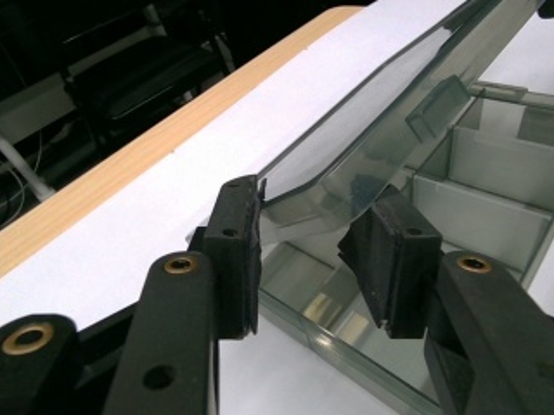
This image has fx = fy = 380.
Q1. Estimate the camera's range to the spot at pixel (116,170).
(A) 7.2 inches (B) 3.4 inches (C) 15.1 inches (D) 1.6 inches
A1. (C)

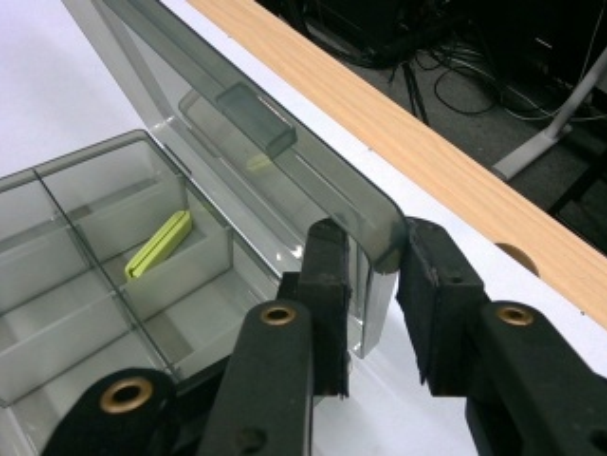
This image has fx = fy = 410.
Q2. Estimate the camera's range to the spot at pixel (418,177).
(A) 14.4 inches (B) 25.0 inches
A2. (A)

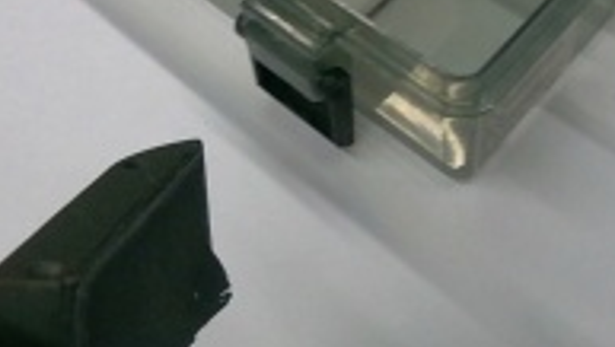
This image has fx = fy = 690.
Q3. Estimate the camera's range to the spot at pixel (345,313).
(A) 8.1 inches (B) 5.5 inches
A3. (B)

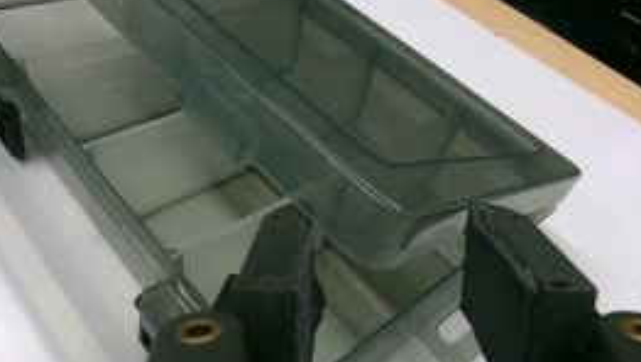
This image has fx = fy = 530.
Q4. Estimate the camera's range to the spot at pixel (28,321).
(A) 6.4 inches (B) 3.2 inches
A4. (A)

